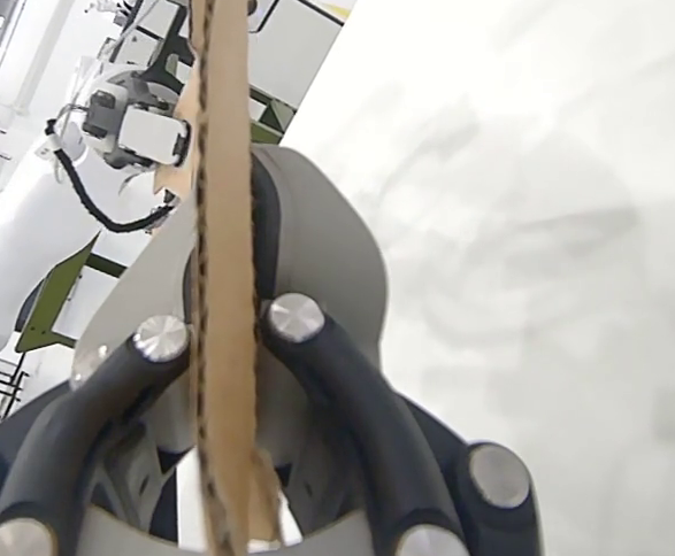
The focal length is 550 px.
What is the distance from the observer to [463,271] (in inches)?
13.18

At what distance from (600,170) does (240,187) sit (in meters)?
0.244

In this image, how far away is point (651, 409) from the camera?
229 millimetres

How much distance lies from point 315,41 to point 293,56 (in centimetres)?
7.9

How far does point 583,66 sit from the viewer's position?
0.300 m

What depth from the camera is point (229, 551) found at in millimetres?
66

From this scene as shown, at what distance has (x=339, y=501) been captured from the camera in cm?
7.9

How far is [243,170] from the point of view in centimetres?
8.1

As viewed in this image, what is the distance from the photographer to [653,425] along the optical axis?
226mm

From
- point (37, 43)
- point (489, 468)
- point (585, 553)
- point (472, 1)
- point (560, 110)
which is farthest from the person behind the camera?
point (37, 43)

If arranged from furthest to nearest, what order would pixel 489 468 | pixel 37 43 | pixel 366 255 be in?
pixel 37 43
pixel 366 255
pixel 489 468

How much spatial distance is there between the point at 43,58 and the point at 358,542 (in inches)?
252.50

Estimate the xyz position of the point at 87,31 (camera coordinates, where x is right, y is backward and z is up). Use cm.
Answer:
(-256.7, -502.0, 252.8)

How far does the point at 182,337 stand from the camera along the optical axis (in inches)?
3.19

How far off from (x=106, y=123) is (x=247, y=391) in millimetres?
229

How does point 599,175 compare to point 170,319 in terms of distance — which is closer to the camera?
point 170,319

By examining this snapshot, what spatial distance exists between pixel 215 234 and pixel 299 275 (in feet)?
0.067

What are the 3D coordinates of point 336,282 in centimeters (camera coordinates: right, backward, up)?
(-0.1, -9.5, 0.0)

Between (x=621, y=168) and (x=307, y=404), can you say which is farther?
(x=621, y=168)

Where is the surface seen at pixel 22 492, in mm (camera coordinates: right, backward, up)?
(-36, -62, -25)

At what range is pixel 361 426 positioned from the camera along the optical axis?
0.075m

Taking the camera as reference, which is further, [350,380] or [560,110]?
[560,110]

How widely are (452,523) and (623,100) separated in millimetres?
266
